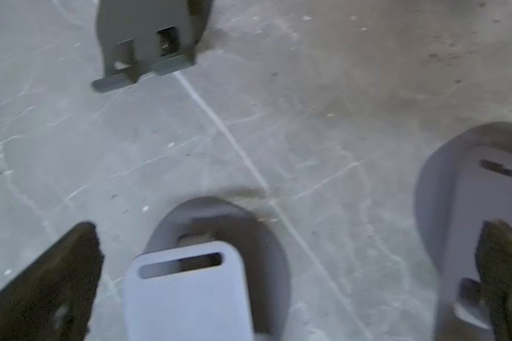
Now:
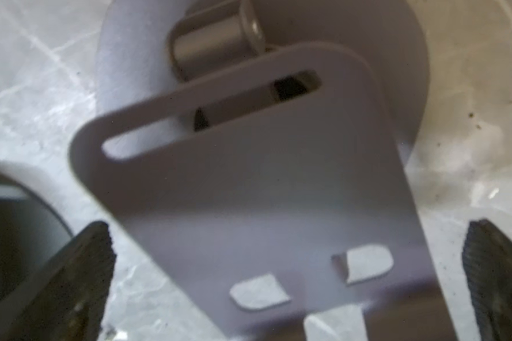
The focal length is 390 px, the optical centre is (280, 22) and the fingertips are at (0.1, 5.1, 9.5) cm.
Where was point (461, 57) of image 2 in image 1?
[297, 283]
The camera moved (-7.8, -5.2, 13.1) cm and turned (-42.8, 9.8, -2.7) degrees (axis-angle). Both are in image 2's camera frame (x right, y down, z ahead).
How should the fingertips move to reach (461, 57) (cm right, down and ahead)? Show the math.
Match in image 1: (297, 283)
Lens distortion: small
With the camera's turn undone = (297, 283) rotated by (42.8, -9.8, 2.7) degrees = (226, -41)
Disparity in x = 226 - 461 = -235 px
Pixels from centre = 226 - 280 = -54 px
Depth = (focal length * move right - pixels from centre * move ahead) / disparity = (390 * (-7.8) - (-54) * 13.1) / (-235) = (-3042 - (-707.4)) / (-235) = -2334.6 / (-235) = 9.9 cm
Right of the camera = (x - centre x) * depth / focal length = (461 - 280) * 9.9 / 390 = 4.6 cm
Down from the camera = (y - centre y) * depth / focal length = (57 - 22) * 9.9 / 390 = 0.9 cm
Offset = (right, down, depth) - fingertips = (4.6, 0.9, 9.9) - (0.1, 5.1, 9.5) = (4.5, -4.2, 0.4) cm
Between the fingers? no
